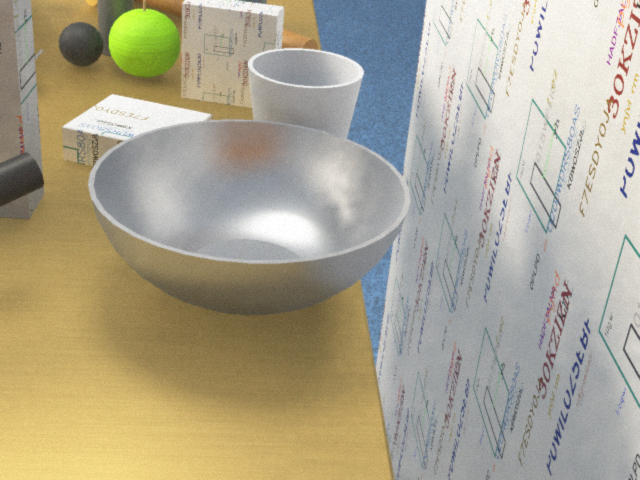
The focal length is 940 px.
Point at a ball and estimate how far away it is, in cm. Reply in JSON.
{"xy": [81, 44], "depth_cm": 84.1}
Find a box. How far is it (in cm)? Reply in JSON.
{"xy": [225, 47], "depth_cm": 78.8}
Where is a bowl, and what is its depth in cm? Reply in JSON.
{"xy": [248, 212], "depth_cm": 61.9}
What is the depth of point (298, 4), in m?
1.107
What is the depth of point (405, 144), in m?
2.660
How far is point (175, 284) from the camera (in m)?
0.487
